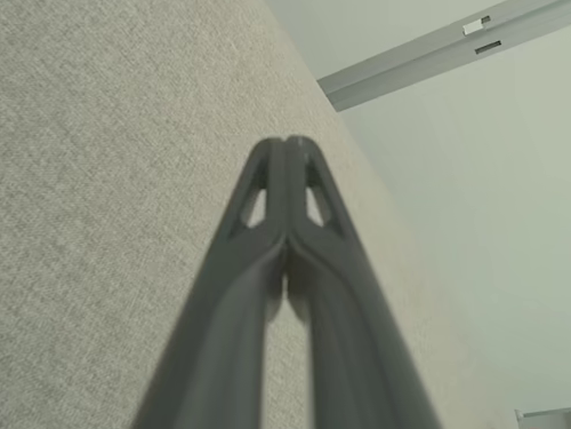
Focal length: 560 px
(1) distance pixel column 0, row 251 and pixel column 397, row 0
I need it in inches. Format: JSON
Solution: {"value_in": 25.5}
(2) What's the length of the vector from pixel column 286, row 402 to pixel column 204, row 9 in inches? Format: JSON
Solution: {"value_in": 8.4}
(3) How far back from pixel column 0, row 251 is pixel column 286, row 402 along the optical axis in inches? Format: JSON
Solution: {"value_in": 4.2}
(4) From the camera's point of view, which is nearer: pixel column 26, row 419 or pixel column 397, row 0? Format: JSON
Solution: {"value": "pixel column 26, row 419"}
(5) Report the depth value at pixel column 204, row 9. I need it in inches. Format: JSON
Solution: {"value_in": 12.2}
(6) what is distance of pixel column 527, row 188 to the camera
I need it in inches. Format: JSON
Solution: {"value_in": 36.1}
